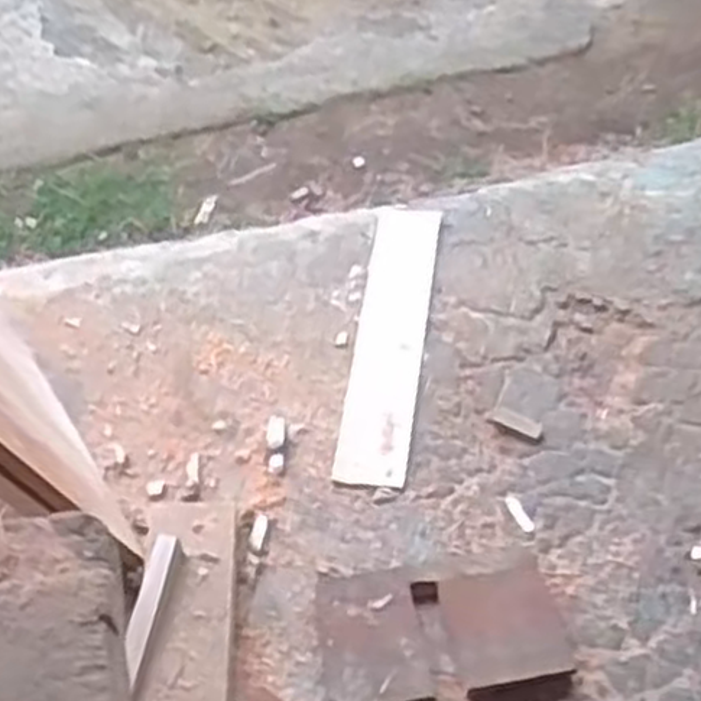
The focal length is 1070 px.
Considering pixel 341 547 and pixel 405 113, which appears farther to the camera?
pixel 405 113

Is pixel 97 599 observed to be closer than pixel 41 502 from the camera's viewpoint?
Yes

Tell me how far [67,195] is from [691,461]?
133.0 centimetres

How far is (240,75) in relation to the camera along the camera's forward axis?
95.47 inches

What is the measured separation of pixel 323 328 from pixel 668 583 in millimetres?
696

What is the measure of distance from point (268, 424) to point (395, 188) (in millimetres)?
797

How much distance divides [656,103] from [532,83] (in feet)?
0.938

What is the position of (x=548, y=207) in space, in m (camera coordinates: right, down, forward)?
(0.359, -0.255, 1.977)

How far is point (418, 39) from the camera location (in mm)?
2572

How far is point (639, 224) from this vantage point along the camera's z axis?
6.257ft

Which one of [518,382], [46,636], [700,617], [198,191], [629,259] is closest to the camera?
[46,636]

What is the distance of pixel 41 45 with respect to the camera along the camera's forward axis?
2.607 metres

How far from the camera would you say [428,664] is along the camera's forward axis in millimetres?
1343

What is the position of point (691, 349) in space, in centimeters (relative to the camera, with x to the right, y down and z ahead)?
(54.6, 0.0, 172.3)

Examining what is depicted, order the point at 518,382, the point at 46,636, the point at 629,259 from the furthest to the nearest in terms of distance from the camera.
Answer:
the point at 629,259, the point at 518,382, the point at 46,636

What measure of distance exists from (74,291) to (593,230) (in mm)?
914

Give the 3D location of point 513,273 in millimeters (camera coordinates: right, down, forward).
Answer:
(278, -127, 1846)

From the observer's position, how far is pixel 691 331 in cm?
175.0

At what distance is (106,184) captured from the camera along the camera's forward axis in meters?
2.218

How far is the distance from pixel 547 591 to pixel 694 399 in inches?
16.88

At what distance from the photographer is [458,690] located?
4.348 feet

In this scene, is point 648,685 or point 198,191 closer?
point 648,685

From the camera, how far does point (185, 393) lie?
67.16 inches
